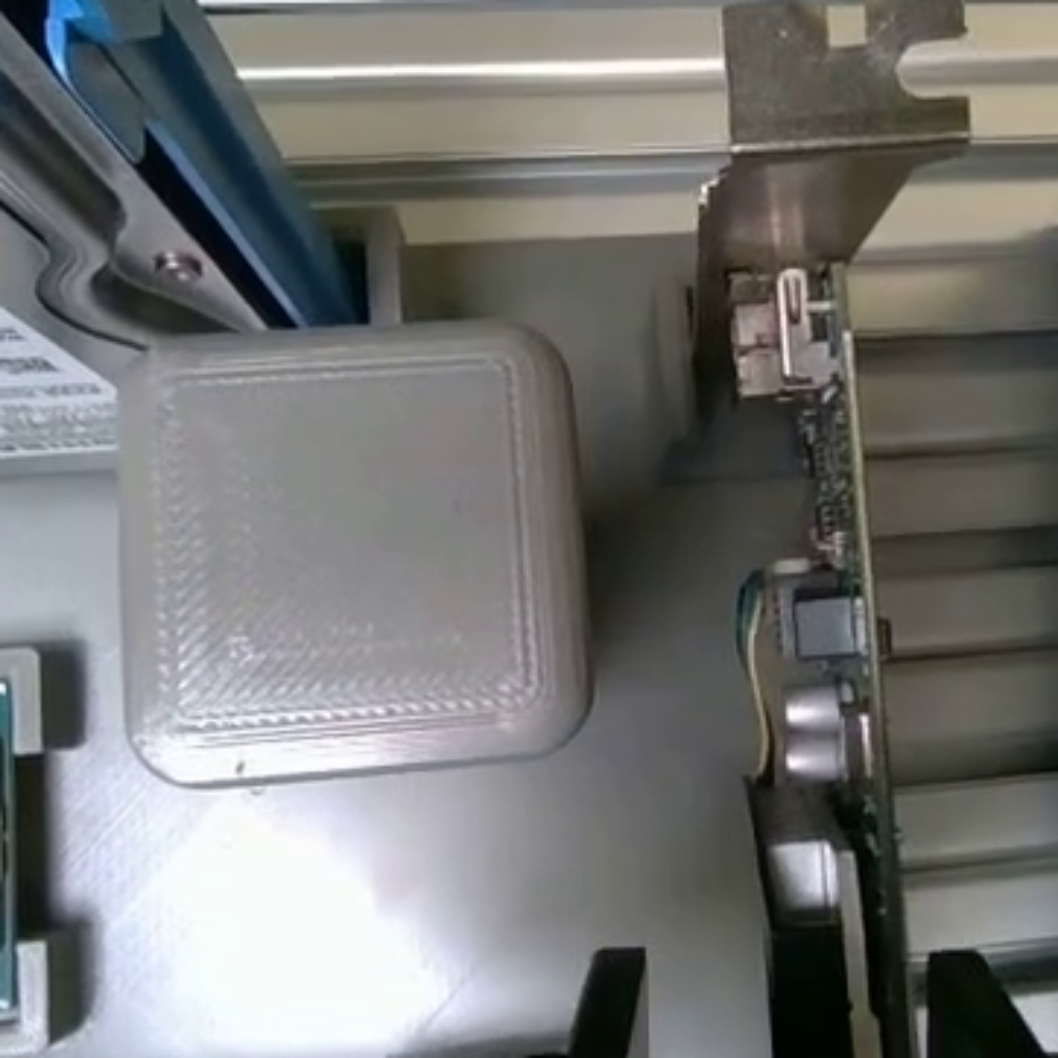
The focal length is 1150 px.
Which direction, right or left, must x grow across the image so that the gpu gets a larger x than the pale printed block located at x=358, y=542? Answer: right
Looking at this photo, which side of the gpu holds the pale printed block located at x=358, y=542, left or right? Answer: left
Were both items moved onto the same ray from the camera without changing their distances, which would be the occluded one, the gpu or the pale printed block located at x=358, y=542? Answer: the gpu
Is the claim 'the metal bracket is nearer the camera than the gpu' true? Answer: yes
